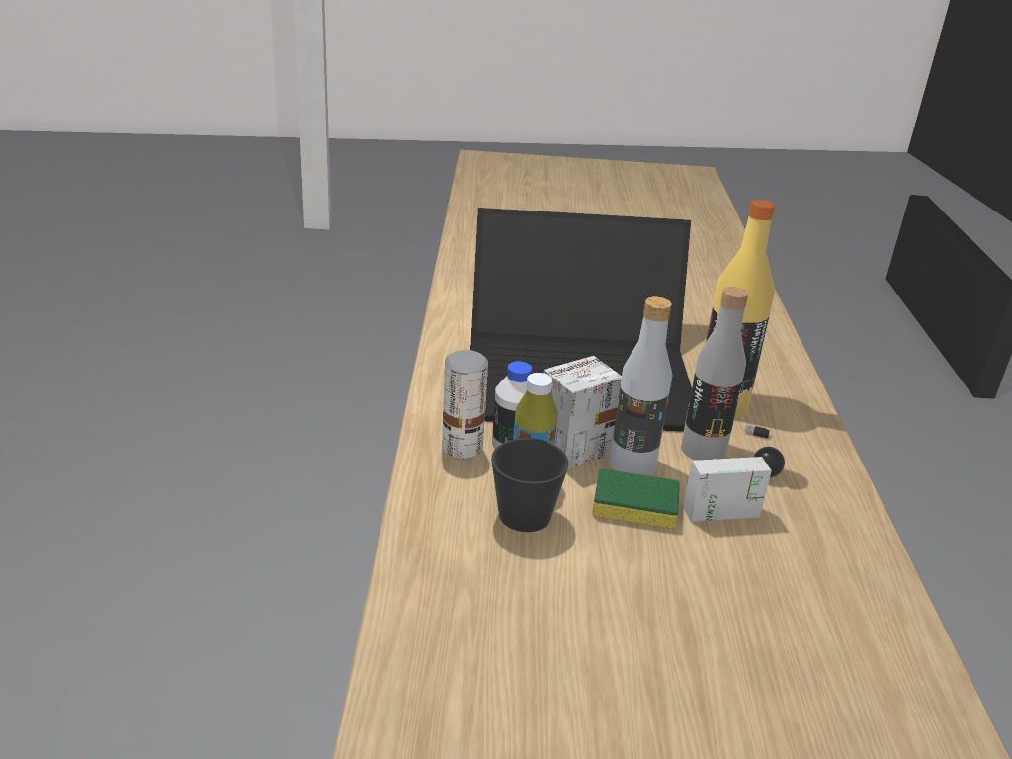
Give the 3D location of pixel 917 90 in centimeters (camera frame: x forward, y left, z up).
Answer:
(464.9, -197.2, 138.5)

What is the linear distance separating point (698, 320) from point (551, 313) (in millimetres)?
280

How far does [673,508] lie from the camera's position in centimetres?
112.8

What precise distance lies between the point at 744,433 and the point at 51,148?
145.01 inches

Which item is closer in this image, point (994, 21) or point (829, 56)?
point (994, 21)

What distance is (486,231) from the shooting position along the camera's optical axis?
1.460 meters

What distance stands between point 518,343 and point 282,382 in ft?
4.170

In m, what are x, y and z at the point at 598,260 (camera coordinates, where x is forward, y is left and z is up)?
(1.470, -0.140, 0.180)

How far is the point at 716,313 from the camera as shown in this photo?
130.0 cm

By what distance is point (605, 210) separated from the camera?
2.021m

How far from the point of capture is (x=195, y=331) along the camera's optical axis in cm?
279.9

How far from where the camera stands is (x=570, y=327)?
148.5cm

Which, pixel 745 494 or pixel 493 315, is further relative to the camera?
pixel 493 315

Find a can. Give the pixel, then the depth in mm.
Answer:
[464,403], 1183 mm

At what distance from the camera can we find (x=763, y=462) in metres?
1.143

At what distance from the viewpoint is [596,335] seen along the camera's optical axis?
4.880 ft

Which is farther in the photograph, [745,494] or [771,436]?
[771,436]

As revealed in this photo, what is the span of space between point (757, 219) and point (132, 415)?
68.59 inches

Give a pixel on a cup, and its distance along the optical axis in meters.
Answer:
(527, 497), 1.079 meters
